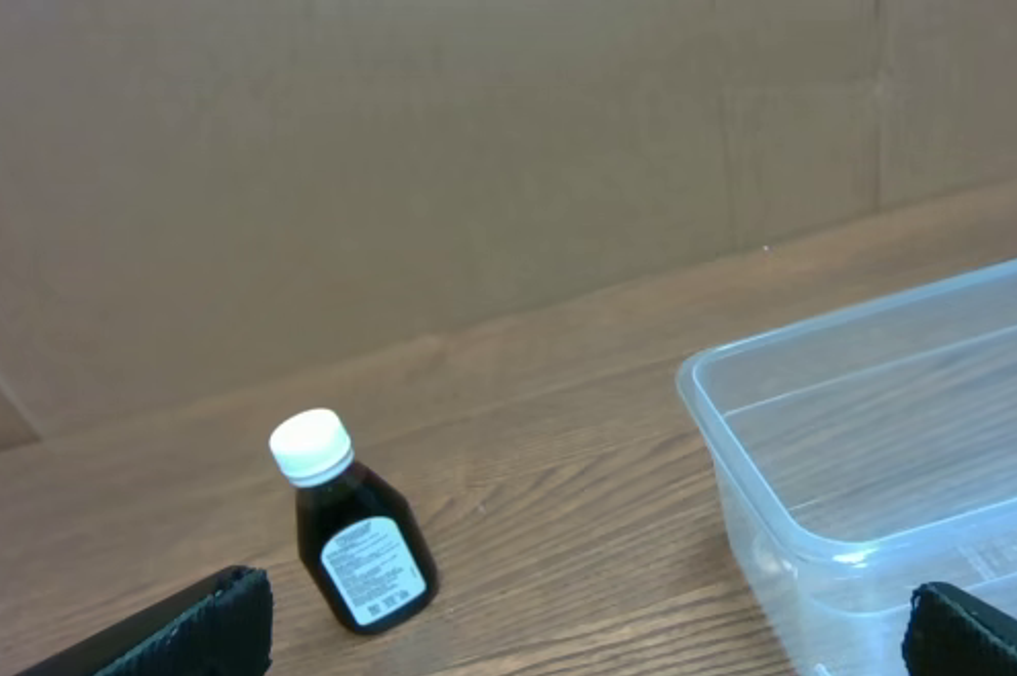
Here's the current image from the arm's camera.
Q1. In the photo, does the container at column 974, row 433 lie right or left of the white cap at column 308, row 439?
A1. Right.

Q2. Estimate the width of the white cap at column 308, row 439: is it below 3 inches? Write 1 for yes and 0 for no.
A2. 1

